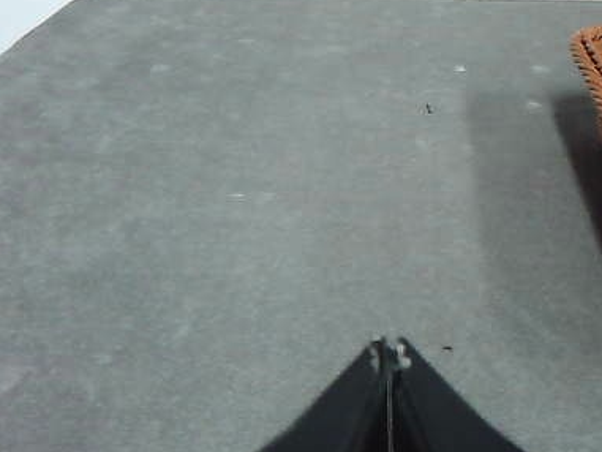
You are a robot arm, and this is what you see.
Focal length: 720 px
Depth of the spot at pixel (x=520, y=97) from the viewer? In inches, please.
Close to 19in.

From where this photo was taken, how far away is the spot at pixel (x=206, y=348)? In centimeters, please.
Roughly 30cm.

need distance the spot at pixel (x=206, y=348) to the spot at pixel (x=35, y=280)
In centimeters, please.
Somewhere around 9cm.

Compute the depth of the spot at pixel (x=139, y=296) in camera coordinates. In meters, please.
About 0.33m from the camera.

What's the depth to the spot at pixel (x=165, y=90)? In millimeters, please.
Around 518mm.

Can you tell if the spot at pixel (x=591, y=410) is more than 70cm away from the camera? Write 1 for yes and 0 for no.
0

